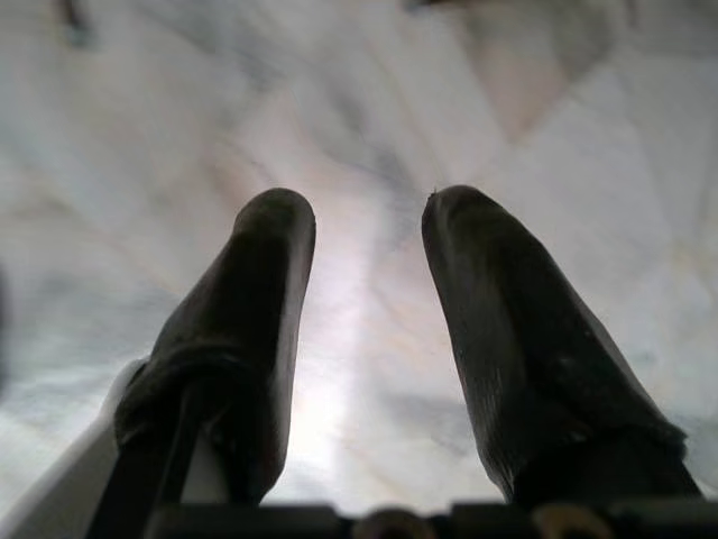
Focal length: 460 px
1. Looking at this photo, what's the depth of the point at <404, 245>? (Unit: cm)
The point at <404, 245> sits about 65.5 cm away.
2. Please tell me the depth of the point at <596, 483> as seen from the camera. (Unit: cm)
Roughly 7.0 cm.
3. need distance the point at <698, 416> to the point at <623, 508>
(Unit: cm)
Around 93.3 cm.
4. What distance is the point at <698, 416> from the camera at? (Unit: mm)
The camera is 783 mm from the point at <698, 416>.
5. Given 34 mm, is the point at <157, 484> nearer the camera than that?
no
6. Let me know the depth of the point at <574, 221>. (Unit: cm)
I'd say 73.1 cm.
